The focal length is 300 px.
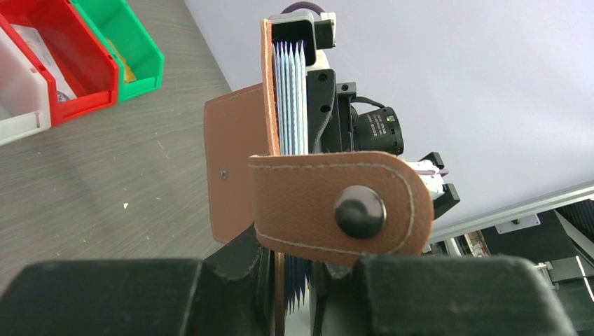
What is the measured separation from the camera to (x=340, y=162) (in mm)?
64

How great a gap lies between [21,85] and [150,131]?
22.3 centimetres

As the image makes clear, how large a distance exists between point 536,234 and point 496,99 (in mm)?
477

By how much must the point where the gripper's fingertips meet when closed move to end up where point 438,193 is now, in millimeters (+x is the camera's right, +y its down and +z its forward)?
(226, 19, 324)

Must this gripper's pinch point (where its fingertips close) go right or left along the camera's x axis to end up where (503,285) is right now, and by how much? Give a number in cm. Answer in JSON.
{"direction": "right", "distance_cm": 2.5}

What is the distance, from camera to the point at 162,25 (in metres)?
0.74

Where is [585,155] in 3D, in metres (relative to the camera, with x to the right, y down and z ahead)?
(0.720, -0.038, 0.748)

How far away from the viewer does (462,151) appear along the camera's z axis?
0.82 metres

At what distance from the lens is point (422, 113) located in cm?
81.8

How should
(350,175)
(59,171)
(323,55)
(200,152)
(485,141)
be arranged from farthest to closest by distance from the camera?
(485,141), (200,152), (59,171), (323,55), (350,175)

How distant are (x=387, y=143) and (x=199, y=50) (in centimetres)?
72.0

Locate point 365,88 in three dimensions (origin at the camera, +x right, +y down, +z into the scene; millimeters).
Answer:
(190, -226, 837)

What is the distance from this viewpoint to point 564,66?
27.76 inches

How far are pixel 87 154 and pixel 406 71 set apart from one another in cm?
73.6

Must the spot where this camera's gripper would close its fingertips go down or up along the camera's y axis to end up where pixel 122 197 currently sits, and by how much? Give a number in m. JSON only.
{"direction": "down", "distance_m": 0.025}

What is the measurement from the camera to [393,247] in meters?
0.06

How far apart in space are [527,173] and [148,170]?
35.96 inches

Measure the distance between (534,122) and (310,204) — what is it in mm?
920

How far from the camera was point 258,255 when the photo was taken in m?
0.08

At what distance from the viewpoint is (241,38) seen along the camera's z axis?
2.910 ft

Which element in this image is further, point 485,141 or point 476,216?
point 476,216

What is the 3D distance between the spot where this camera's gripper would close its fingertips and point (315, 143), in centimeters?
6.2

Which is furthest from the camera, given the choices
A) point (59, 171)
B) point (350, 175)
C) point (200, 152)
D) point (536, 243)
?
point (536, 243)

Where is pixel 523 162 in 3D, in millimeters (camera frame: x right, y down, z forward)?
(597, -20, 788)

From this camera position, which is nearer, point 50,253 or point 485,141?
point 50,253

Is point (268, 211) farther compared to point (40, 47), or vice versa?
point (40, 47)

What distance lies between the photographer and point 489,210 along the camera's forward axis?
84.7cm
